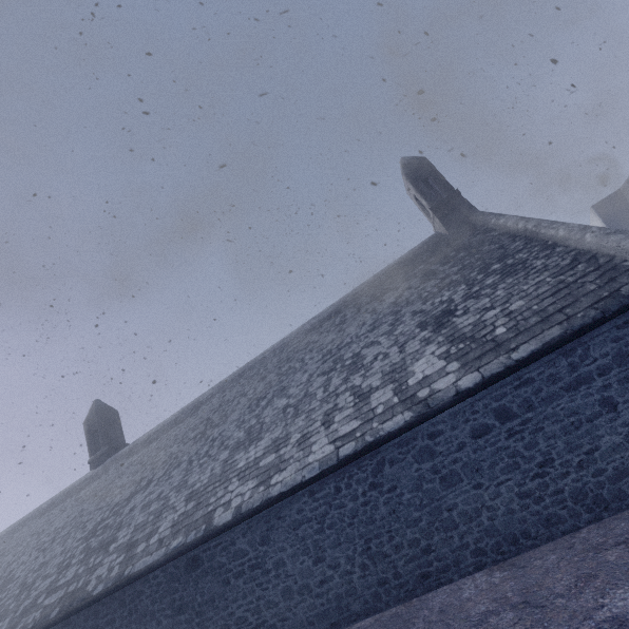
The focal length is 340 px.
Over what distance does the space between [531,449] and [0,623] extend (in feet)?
59.1

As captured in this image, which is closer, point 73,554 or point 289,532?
point 289,532

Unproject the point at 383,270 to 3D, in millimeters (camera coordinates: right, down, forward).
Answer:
(3083, -1920, 15033)

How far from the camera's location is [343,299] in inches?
610

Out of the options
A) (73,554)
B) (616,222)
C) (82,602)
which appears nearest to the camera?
(82,602)

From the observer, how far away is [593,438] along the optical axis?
5.89m

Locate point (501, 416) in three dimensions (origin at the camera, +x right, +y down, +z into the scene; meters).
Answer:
(3.69, 2.02, 6.54)

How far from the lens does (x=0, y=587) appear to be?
14.4m

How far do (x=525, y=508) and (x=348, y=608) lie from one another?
13.6 feet

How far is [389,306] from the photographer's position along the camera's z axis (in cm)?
1176

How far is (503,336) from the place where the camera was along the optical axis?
7.26 meters

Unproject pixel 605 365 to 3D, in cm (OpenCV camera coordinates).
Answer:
(532, 95, 607)

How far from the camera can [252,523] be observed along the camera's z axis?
320 inches

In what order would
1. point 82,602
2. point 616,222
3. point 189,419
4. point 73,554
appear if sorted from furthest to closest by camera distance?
point 616,222 → point 189,419 → point 73,554 → point 82,602

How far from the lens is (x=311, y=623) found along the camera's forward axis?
7.06 metres

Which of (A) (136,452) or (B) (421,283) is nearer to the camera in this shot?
(B) (421,283)

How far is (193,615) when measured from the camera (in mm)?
8188

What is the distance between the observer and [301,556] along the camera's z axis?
294 inches

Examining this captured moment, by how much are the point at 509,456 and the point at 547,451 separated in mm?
648

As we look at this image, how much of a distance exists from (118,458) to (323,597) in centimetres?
1613

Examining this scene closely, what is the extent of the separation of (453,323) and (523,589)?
215 inches

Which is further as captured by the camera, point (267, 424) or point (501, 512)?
point (267, 424)

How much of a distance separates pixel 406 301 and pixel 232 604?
9.51 metres
